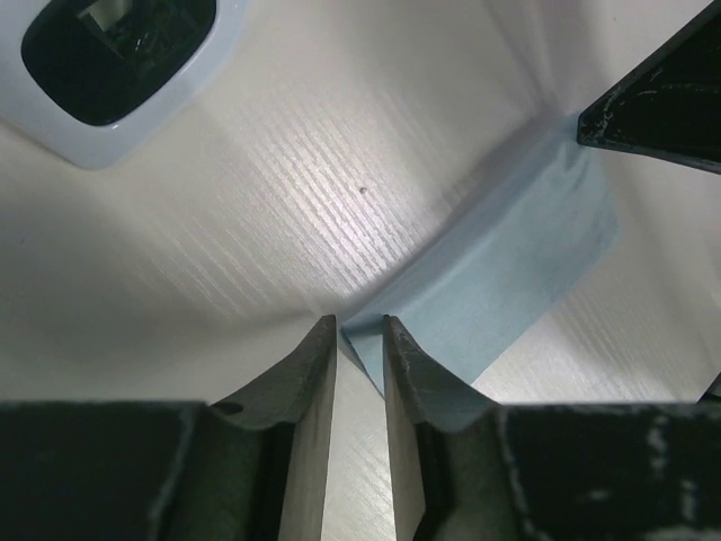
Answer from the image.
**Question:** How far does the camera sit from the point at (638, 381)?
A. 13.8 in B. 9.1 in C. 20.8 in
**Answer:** B

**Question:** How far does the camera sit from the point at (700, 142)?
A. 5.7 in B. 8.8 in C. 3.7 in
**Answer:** A

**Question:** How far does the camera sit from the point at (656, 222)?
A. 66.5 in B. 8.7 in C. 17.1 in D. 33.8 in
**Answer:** B

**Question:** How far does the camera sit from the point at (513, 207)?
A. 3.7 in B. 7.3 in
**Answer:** B

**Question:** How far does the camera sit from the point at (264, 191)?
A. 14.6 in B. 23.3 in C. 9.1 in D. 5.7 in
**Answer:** D

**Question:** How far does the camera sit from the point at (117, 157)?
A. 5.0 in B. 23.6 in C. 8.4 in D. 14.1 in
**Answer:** A

